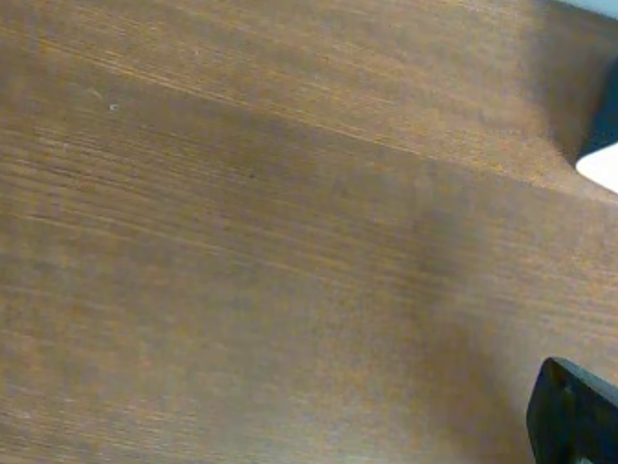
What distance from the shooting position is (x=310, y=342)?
41.4cm

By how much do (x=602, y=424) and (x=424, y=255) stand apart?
36.9 centimetres

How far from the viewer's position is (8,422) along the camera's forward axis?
0.344 metres

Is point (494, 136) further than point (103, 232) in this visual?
Yes

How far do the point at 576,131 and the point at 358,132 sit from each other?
18.1 cm

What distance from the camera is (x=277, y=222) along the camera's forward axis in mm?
411

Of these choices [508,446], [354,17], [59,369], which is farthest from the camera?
[354,17]

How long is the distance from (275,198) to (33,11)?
0.206m

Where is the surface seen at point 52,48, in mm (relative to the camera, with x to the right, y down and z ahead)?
(-168, -121, 364)

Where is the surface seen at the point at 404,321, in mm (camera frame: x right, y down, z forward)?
(64, 62, 439)

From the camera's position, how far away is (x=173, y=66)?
1.285 ft

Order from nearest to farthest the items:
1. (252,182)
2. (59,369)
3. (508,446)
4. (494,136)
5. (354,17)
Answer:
(508,446) < (59,369) < (252,182) < (354,17) < (494,136)

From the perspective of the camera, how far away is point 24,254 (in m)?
0.352

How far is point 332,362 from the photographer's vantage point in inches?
16.48

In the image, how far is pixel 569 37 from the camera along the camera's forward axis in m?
0.503

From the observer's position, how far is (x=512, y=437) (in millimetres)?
97

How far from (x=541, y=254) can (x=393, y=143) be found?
14.0 cm

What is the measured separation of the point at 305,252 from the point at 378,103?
0.122 meters

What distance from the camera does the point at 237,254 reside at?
1.312 ft

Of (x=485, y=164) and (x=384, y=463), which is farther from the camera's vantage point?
(x=485, y=164)

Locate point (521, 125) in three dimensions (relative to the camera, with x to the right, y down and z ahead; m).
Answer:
(0.158, -0.082, 0.482)

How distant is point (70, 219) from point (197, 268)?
89mm

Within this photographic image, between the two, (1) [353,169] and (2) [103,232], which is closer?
(2) [103,232]
